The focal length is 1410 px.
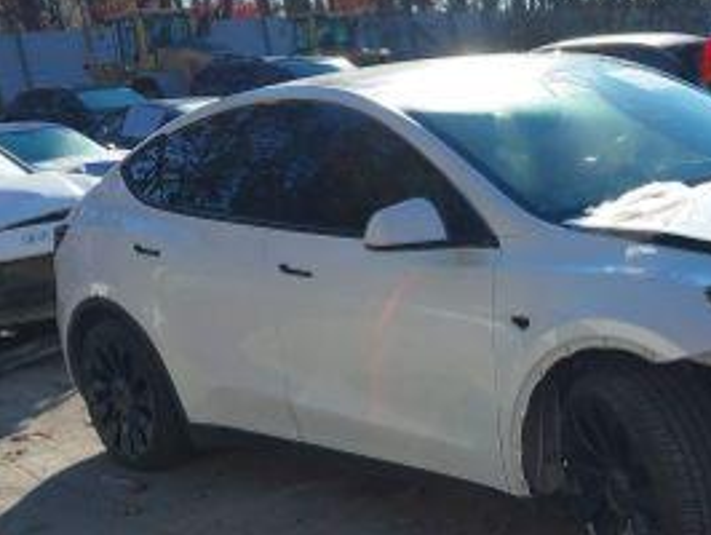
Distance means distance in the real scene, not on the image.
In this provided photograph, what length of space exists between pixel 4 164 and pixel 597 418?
700 cm

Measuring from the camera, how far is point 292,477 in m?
6.26

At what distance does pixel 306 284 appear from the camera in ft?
17.4

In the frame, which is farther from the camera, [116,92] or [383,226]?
[116,92]

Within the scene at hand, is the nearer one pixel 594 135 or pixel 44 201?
pixel 594 135

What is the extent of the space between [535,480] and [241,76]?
22.8m

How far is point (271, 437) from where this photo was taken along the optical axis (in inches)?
223

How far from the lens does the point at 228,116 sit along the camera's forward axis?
603cm

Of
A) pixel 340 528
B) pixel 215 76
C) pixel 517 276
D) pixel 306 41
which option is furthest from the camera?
pixel 306 41

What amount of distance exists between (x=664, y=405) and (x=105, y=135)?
17763mm

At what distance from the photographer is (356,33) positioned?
40917 mm

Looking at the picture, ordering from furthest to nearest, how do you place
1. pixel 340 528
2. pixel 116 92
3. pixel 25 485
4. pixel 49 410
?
pixel 116 92 → pixel 49 410 → pixel 25 485 → pixel 340 528

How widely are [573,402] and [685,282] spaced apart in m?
0.55

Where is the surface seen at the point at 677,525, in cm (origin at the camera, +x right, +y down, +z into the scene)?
(95, 76, 406)

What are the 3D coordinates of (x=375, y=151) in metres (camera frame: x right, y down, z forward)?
(0.08, -0.42, 5.16)

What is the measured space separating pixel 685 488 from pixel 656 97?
6.73 ft

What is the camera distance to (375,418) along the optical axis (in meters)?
5.08

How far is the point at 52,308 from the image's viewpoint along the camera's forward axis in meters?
9.22

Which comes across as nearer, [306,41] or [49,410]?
[49,410]

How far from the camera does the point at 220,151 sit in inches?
236

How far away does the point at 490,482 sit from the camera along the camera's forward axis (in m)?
4.69

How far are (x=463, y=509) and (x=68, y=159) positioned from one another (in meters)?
9.16

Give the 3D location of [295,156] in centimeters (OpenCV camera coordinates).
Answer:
(-22, -43, 556)
